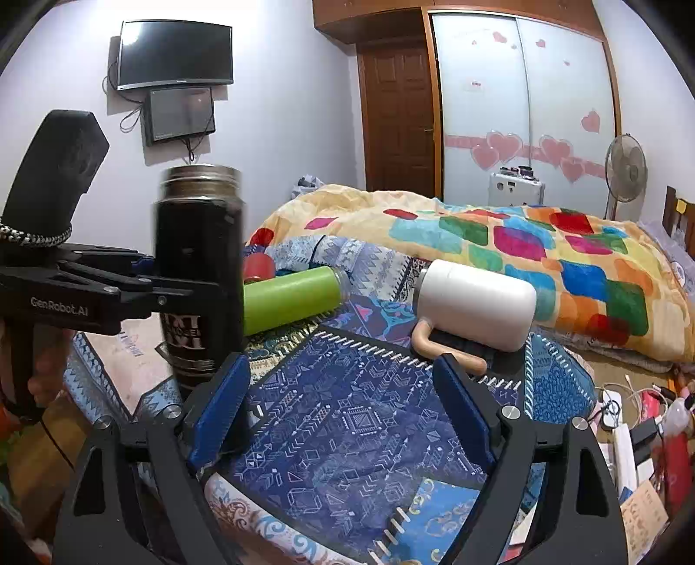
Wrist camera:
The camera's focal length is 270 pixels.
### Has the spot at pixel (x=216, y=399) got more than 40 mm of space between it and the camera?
Yes.

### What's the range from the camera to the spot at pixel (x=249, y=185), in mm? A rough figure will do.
1588

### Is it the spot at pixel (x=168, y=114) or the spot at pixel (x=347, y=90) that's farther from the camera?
spot at pixel (x=347, y=90)

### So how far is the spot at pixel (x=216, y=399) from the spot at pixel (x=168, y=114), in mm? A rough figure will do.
1442

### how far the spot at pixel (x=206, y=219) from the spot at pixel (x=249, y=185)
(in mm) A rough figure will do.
1673

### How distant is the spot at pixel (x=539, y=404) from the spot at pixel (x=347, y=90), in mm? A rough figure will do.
3080

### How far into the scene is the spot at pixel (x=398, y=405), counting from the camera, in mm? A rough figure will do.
229

